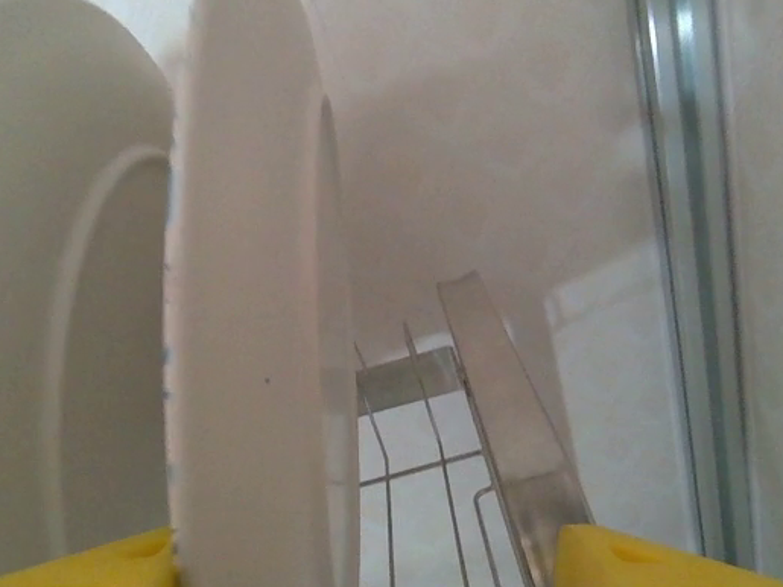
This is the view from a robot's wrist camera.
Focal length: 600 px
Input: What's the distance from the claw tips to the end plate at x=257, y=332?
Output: The gap is 4 cm.
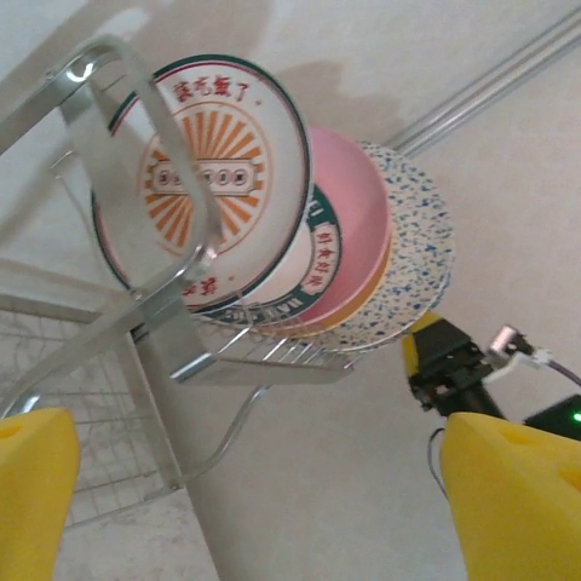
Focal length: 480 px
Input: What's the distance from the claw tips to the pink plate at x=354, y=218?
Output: The gap is 36 cm.
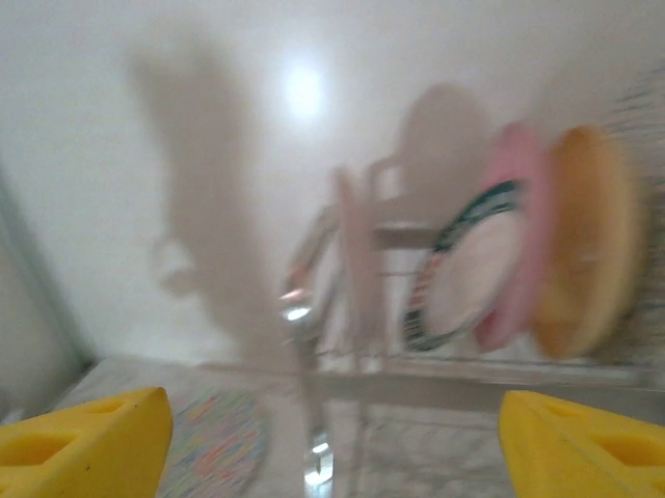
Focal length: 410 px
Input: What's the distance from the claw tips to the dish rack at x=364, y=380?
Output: The gap is 21 cm.
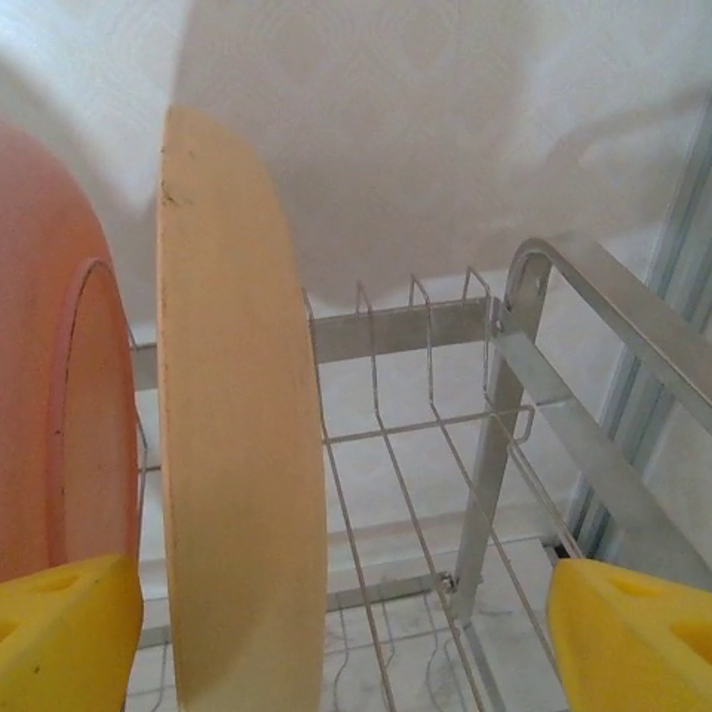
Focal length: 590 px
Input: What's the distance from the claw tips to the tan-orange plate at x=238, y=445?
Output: The gap is 3 cm.
